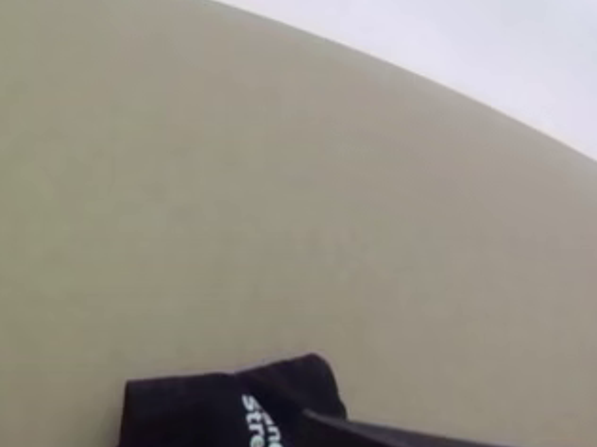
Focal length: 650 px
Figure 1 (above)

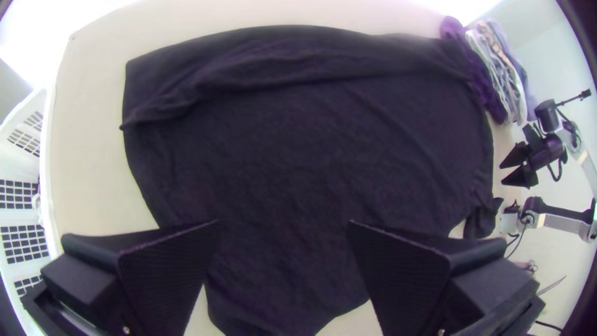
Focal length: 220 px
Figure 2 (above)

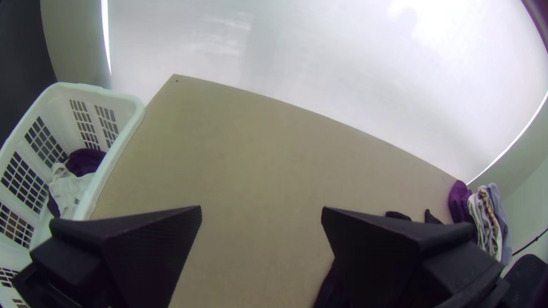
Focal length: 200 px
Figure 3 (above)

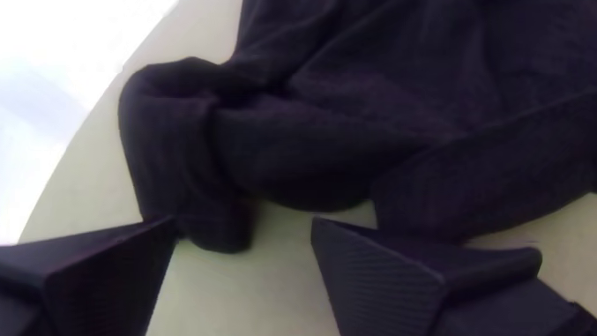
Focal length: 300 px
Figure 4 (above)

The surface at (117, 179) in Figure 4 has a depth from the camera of 239 millimetres.
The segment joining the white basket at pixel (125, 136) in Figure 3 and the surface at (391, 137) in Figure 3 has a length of 765 millimetres.
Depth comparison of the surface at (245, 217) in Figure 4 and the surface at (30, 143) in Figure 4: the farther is the surface at (30, 143) in Figure 4.
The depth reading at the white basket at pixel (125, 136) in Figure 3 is 281 millimetres.
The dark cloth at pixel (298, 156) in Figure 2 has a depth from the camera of 242 millimetres.
